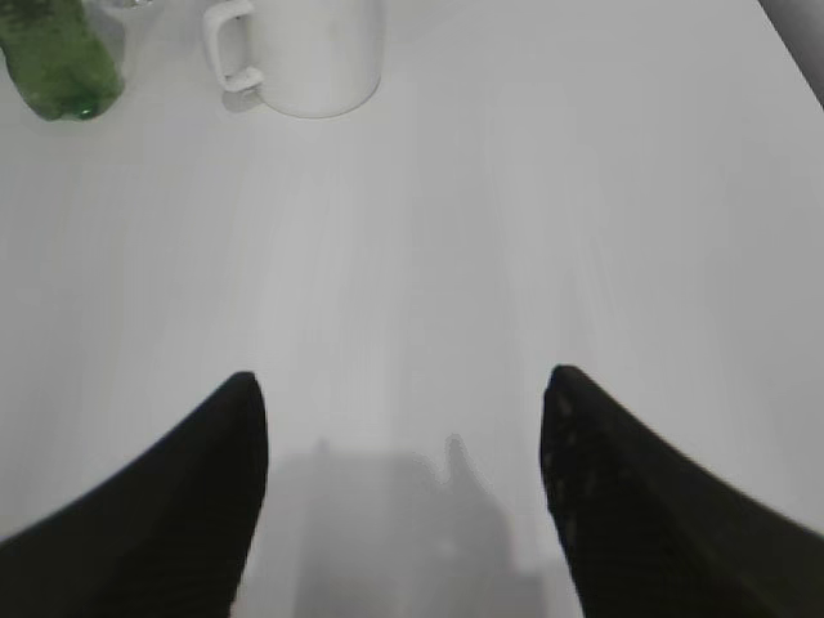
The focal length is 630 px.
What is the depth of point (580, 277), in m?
0.339
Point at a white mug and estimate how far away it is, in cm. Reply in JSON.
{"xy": [316, 50], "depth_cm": 37.6}
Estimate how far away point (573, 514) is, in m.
0.101
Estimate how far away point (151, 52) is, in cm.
45.1
